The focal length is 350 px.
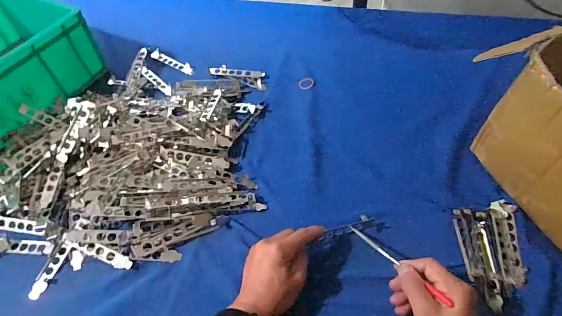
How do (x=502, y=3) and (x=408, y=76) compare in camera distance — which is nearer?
(x=408, y=76)

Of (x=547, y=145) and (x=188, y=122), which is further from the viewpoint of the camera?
(x=188, y=122)

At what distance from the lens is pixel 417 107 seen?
65.4cm

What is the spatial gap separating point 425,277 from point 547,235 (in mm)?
223

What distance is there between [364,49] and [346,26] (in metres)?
0.106

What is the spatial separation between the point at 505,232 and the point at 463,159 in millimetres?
132

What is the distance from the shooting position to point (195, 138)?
61.5 centimetres

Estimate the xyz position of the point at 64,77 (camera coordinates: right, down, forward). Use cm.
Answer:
(-43.6, -16.2, 70.8)

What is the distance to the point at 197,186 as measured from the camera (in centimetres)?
56.4

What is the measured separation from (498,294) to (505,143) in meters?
0.209

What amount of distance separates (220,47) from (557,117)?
679 mm

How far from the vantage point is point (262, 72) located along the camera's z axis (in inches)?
29.62

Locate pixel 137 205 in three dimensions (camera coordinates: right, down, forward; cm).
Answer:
(-22.5, 7.4, 54.9)

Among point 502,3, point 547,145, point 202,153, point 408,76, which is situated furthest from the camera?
point 502,3

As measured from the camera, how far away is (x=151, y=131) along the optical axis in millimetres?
614

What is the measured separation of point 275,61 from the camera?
787 mm

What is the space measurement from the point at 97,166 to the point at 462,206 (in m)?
0.583

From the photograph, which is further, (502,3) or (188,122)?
(502,3)

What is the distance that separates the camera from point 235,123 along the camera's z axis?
64.6cm

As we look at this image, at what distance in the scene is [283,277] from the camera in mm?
424

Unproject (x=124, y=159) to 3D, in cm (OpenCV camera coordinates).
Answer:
(-26.4, 0.2, 59.3)

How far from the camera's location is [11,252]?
537 millimetres

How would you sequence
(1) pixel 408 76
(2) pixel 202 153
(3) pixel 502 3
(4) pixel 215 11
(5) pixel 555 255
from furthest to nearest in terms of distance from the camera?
(4) pixel 215 11, (3) pixel 502 3, (1) pixel 408 76, (2) pixel 202 153, (5) pixel 555 255
